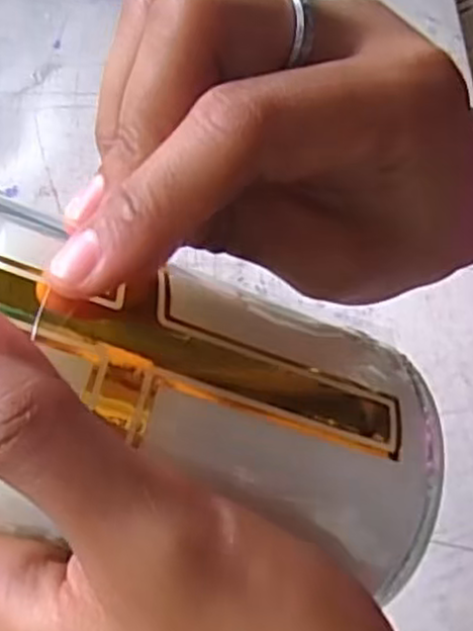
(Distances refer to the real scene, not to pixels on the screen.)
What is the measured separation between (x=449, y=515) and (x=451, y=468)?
0.056ft

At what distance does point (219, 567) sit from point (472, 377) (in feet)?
0.705

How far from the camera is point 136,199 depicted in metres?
0.133

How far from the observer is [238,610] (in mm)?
128

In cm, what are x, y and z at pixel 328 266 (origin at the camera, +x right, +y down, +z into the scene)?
(2.1, -1.2, 17.7)

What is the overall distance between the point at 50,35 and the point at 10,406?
358 mm

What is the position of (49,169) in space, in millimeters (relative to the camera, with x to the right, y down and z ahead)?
(-98, -75, 368)

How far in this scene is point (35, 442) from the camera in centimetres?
12.0

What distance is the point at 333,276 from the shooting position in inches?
7.02

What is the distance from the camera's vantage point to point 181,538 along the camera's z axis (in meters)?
0.127

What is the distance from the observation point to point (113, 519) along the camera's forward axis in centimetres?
12.3

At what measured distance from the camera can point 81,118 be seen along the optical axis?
383mm

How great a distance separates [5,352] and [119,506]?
0.103 ft

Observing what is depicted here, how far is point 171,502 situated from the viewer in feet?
0.423

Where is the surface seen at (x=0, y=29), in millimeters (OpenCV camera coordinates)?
(-145, -174, 417)

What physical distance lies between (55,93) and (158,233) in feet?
0.966

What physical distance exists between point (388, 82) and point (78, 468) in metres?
0.091

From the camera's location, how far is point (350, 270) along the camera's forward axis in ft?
0.586
